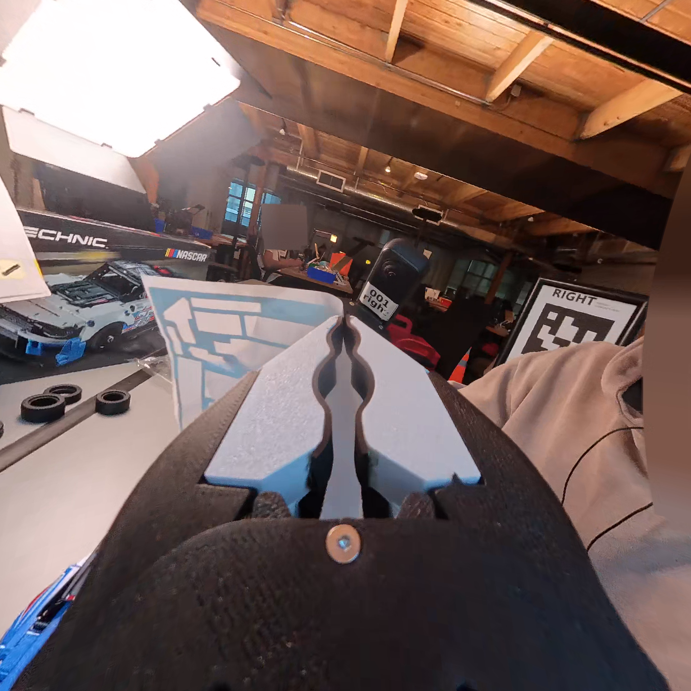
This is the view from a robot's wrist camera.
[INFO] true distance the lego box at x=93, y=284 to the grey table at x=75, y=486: 331 mm
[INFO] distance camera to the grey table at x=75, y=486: 330 mm
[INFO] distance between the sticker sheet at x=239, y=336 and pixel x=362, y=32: 4568 mm
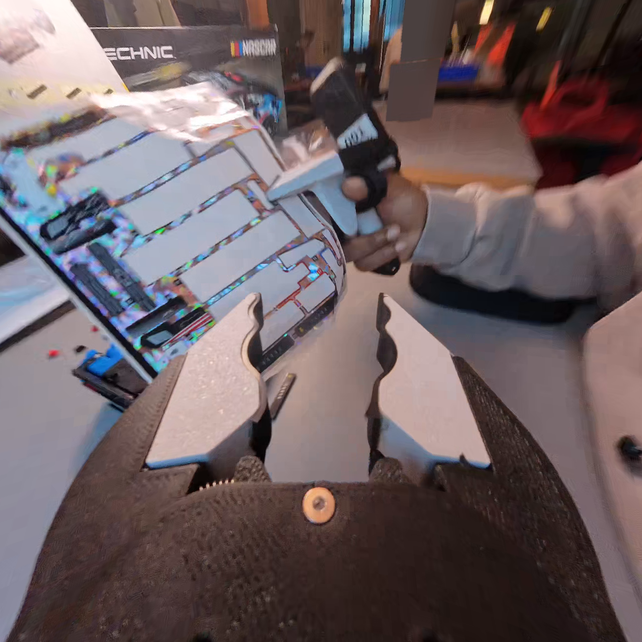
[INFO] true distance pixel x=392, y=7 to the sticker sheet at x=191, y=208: 5065 mm
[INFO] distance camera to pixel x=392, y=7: 3348 mm
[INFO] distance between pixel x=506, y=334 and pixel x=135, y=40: 667 mm
